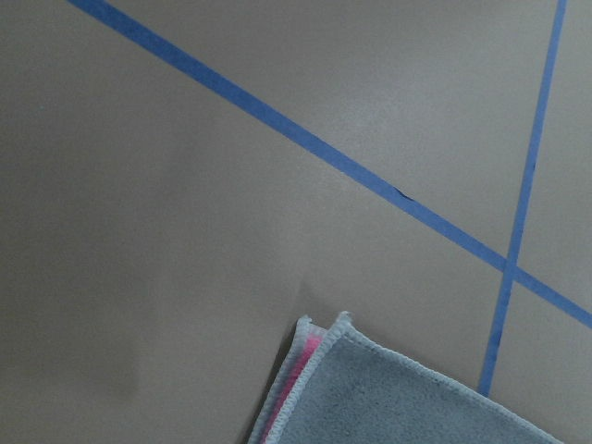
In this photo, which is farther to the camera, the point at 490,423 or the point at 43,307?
the point at 490,423

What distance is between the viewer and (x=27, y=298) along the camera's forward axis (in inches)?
6.61

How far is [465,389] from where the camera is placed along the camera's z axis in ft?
0.786

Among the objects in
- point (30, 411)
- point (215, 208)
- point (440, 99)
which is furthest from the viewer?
point (440, 99)

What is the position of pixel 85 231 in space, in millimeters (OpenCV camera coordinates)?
(-88, 3, 180)

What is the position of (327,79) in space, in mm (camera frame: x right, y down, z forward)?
(18, -82, 244)

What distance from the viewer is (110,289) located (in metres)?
0.181

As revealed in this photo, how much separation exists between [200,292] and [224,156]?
0.067 metres

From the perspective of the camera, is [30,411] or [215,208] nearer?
[30,411]

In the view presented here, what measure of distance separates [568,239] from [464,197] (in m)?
0.106

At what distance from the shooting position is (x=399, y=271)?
247 mm

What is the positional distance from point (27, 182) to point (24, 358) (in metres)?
0.069

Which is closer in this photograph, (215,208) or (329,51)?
(215,208)

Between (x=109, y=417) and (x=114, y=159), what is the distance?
10.8 centimetres

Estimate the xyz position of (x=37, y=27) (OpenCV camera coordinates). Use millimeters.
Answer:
(-110, -84, 182)

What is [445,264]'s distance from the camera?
26.3 centimetres

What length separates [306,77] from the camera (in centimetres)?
23.8

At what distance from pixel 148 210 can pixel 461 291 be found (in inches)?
7.45

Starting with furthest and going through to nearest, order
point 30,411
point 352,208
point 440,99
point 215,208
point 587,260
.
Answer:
point 587,260, point 440,99, point 352,208, point 215,208, point 30,411

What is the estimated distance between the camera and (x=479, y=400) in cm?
24.4

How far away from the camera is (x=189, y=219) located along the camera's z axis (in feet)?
0.654

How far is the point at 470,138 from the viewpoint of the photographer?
0.288 metres

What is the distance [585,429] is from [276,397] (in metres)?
0.243
